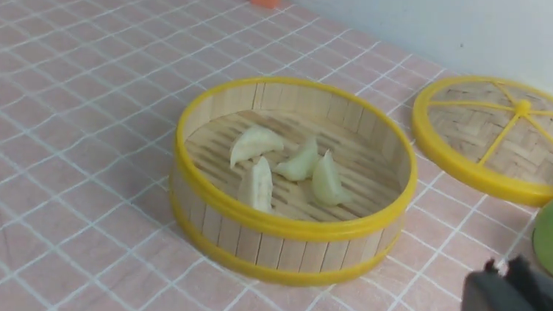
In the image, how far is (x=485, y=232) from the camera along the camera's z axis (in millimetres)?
646

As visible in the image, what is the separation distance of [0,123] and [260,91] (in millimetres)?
268

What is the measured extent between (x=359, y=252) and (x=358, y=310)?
4.7 cm

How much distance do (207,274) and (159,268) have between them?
40 mm

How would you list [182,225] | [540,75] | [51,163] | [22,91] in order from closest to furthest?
[182,225] → [51,163] → [22,91] → [540,75]

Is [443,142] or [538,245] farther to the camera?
[443,142]

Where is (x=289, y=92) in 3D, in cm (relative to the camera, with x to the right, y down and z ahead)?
(1.3, -6.5, 68.4)

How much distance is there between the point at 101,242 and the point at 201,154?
12.1 centimetres

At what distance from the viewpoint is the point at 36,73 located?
0.753 meters

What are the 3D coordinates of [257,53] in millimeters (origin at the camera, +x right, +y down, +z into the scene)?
(-25, -132, 858)

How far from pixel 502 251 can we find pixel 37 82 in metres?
0.517

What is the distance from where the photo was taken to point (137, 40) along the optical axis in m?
0.838

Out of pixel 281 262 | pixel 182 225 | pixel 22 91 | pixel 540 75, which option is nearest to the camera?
pixel 281 262

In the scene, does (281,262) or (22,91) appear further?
(22,91)

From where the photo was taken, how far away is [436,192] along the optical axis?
0.684 meters

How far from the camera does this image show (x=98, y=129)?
2.245 ft

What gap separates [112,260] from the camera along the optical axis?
21.59 inches

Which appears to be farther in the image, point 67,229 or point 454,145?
point 454,145

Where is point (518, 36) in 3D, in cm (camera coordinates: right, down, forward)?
(29.4, -14.5, 83.3)

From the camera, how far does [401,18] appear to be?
0.907m

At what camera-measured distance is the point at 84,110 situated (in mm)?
707

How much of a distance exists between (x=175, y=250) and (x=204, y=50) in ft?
1.154

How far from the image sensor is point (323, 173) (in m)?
0.603
